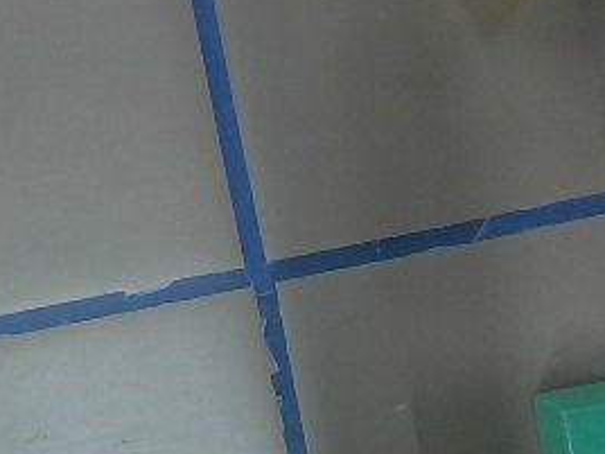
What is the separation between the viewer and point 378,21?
48.4cm

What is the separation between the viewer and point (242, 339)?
0.48 m

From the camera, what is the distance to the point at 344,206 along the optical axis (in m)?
0.48

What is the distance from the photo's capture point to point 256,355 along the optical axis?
48.0 centimetres

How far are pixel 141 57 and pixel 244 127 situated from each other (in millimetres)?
56

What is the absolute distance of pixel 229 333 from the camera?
1.573 feet

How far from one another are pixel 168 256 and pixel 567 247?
0.597 feet

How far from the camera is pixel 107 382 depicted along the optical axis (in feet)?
1.56

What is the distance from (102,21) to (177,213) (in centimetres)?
9.1

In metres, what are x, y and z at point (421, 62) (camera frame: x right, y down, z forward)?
(0.052, -0.073, 0.485)

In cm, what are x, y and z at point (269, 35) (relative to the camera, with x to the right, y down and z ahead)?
(-1.5, -8.5, 48.2)

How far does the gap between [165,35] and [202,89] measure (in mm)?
29

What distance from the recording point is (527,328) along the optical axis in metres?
0.49

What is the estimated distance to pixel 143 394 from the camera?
478mm

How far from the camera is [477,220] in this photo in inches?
19.11

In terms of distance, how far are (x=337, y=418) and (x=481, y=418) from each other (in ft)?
0.22

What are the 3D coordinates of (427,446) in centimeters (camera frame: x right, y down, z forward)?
(5.8, 10.2, 48.3)

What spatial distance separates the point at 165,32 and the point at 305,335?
15.0cm
